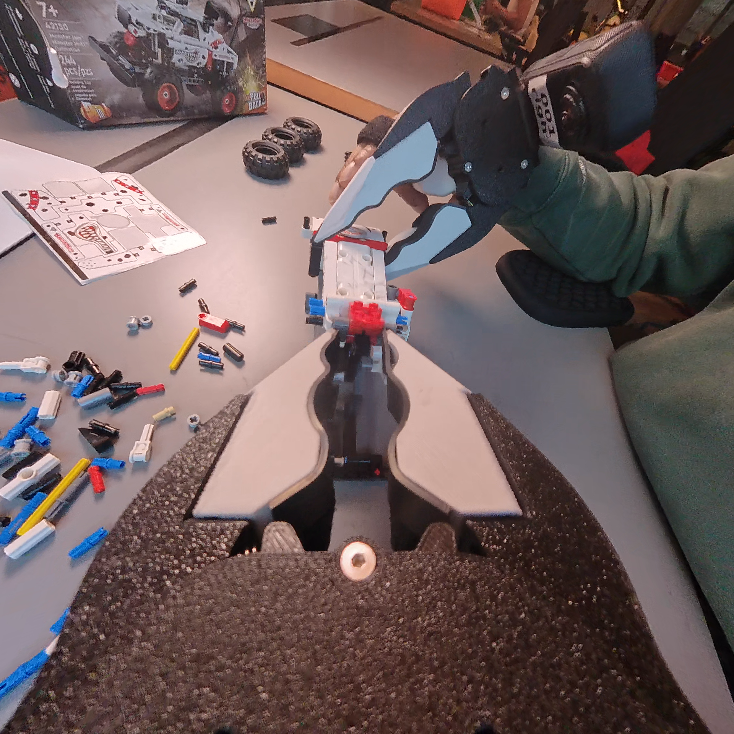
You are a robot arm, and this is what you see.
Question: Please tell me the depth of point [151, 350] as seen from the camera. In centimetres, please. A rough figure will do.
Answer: 22 cm

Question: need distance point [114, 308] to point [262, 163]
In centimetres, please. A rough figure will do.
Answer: 25 cm

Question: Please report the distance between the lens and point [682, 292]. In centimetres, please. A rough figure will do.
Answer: 36 cm

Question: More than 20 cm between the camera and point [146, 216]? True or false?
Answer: true

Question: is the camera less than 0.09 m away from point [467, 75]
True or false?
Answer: false

